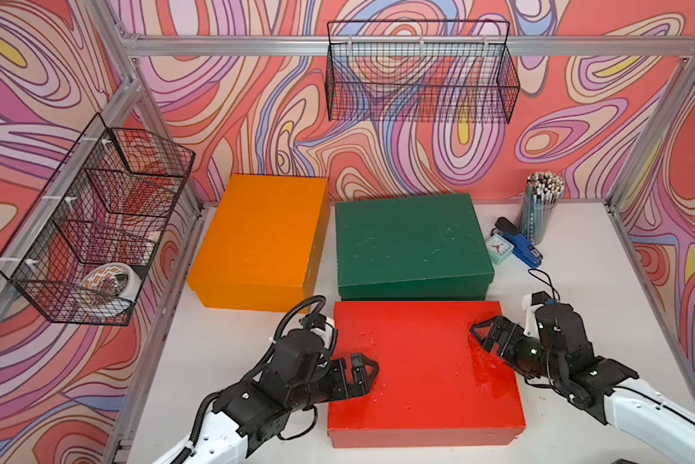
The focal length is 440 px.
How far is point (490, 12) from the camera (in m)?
0.894
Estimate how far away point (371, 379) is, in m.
0.735
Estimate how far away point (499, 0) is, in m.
0.873
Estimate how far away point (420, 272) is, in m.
0.941
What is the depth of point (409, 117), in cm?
108.5
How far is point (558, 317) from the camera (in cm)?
65.5
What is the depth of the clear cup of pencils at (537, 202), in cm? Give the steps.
Edge pixels: (524, 235), (550, 170)
Real span ≈ 16.9 cm
Apparent span = √((550 − 524)² + (235 − 170)²) = 70 px
Distance from the camera = focal length × real span ÷ apparent span = 440 × 16.9 ÷ 70 = 106.2 cm
